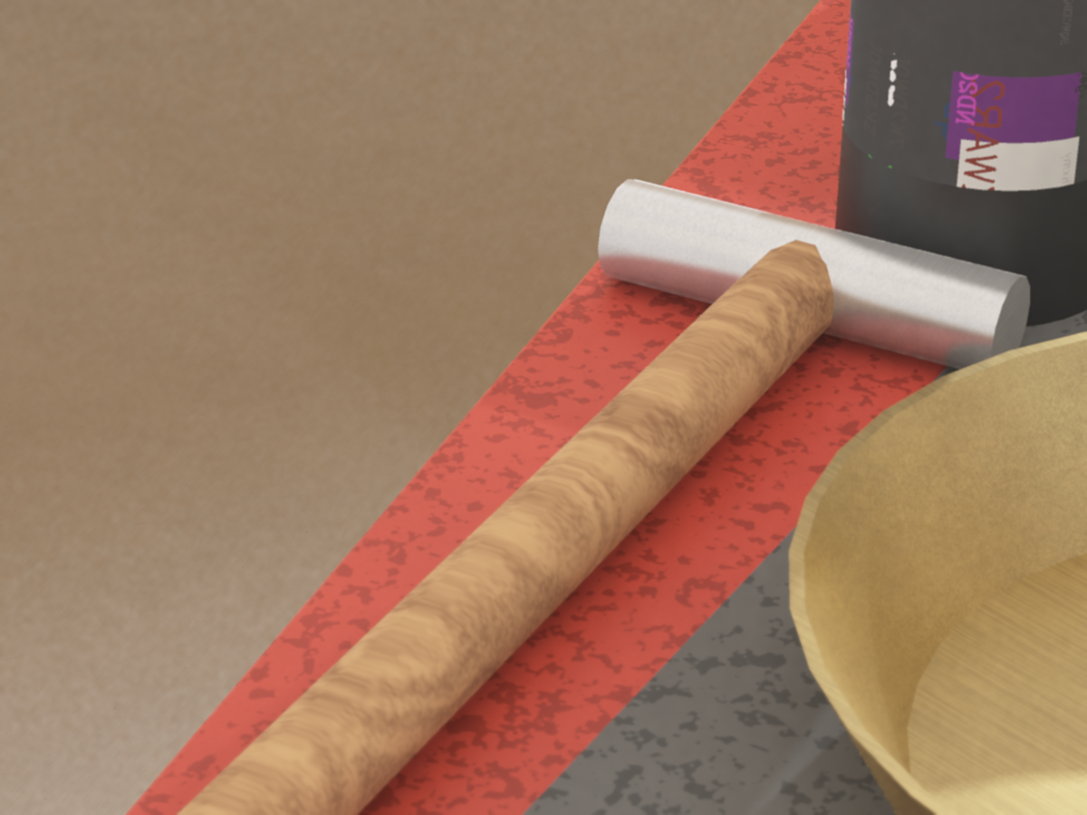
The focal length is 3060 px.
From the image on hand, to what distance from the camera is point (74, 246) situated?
2.884 meters

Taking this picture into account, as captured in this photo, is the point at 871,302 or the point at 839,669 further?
the point at 871,302

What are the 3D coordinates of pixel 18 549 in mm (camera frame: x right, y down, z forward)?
(-417, 113, 2433)

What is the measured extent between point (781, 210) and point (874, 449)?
0.676 feet

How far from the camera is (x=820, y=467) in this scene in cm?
73.8

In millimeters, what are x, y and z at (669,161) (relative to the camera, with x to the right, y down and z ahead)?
(126, -246, 3063)

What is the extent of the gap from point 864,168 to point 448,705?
233 mm

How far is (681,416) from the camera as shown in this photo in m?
0.713

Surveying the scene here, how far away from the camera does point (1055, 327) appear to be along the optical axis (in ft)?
2.621

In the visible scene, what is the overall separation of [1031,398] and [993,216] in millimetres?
100

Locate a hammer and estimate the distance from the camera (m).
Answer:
(614, 470), 0.689 m

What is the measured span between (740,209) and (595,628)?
6.33 inches

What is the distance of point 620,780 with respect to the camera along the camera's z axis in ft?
2.062

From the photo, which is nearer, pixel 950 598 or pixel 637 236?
pixel 950 598

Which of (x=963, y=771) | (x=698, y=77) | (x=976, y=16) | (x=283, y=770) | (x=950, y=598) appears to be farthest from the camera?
(x=698, y=77)

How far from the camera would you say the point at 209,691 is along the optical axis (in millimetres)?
2270

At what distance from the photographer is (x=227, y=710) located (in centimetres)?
64.8

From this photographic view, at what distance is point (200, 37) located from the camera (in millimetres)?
3312
